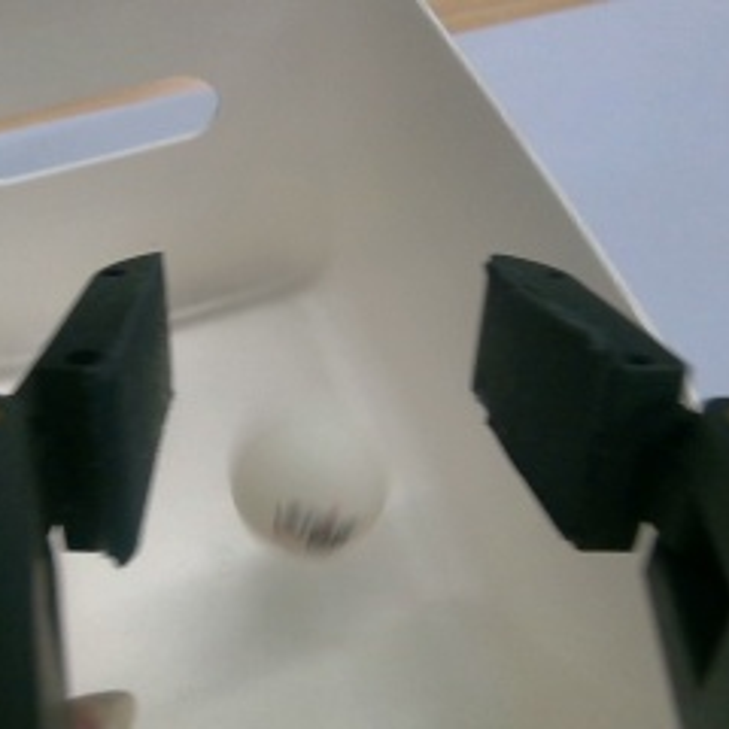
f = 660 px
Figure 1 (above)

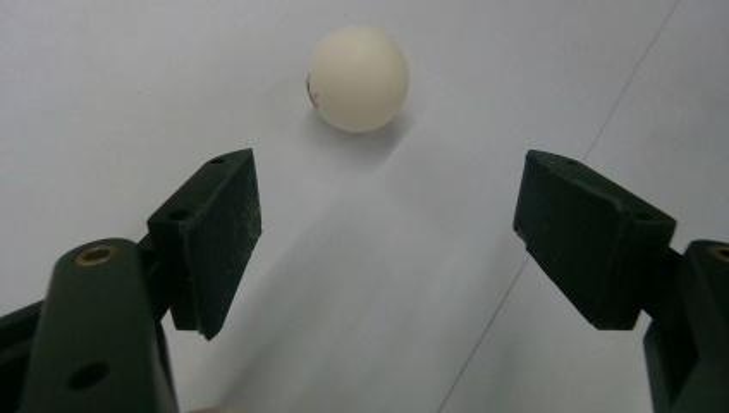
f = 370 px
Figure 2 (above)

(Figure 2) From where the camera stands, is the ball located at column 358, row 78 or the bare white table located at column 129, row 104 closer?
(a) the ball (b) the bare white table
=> (a)
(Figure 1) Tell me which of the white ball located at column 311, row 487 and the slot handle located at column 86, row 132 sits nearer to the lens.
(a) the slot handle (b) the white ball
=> (b)
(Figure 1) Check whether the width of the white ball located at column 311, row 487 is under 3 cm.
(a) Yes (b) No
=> (b)
